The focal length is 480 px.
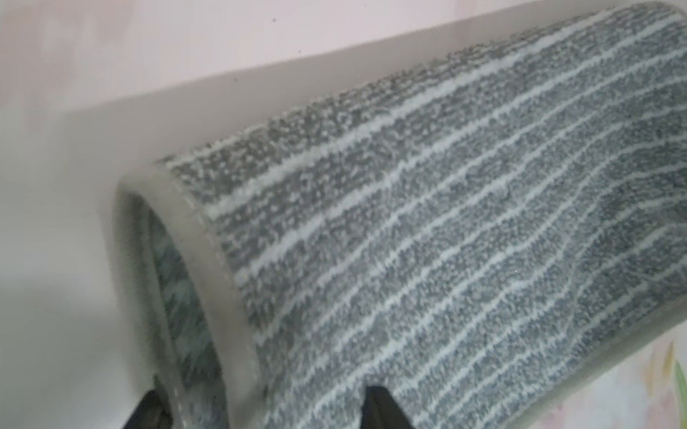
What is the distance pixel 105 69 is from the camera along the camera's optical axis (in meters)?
0.097

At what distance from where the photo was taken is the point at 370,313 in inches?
5.41

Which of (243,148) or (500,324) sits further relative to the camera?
(500,324)

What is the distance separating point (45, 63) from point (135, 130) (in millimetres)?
23

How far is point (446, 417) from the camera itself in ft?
0.571

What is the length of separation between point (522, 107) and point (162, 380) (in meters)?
0.137

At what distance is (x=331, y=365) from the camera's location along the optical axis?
0.432ft

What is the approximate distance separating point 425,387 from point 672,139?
0.512 feet

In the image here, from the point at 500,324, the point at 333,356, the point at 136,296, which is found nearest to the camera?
the point at 136,296

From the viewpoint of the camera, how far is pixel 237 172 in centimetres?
9.8

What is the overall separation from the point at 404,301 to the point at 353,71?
0.211ft

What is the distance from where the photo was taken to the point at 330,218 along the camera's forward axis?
11.7 cm

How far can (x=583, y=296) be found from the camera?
8.42 inches

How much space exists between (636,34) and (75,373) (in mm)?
229

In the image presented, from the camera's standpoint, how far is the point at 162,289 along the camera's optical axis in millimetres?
113

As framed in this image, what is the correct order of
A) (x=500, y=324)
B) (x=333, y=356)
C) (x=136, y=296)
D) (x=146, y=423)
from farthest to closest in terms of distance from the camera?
(x=500, y=324), (x=333, y=356), (x=136, y=296), (x=146, y=423)

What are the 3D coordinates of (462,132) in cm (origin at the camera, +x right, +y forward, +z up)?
(3.6, 15.5, 2.5)

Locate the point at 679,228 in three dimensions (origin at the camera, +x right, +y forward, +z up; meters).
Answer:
(0.142, 0.235, -0.003)

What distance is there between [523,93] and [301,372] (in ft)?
0.370

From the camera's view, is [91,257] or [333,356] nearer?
[91,257]

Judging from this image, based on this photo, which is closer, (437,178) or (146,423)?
(146,423)

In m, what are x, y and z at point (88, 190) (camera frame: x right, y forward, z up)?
(-0.057, 0.100, 0.005)

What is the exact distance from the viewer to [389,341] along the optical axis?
0.480 feet
